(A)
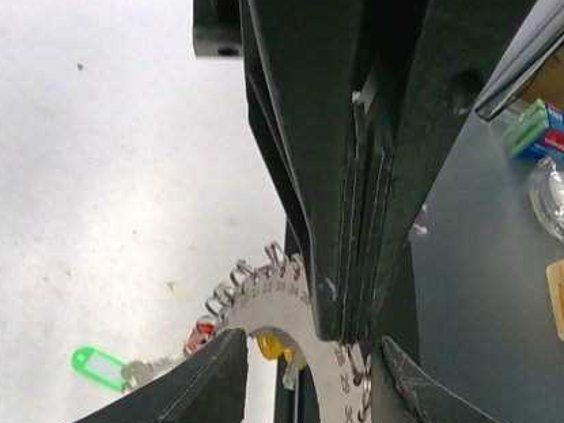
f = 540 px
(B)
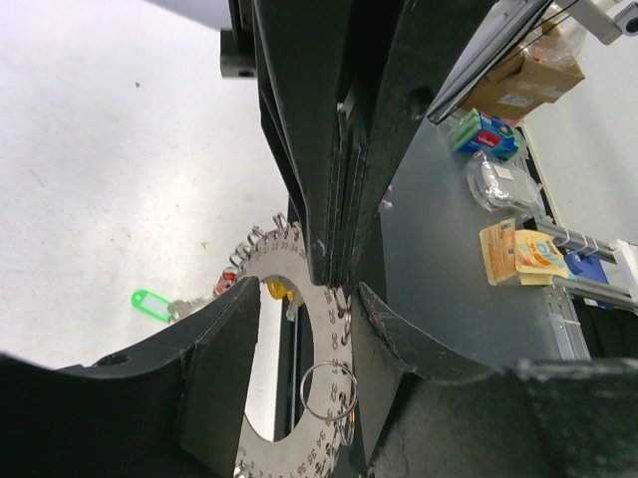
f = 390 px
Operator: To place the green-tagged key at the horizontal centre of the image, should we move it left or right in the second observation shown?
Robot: Right.
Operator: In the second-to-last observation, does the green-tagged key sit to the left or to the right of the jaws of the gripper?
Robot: Left.
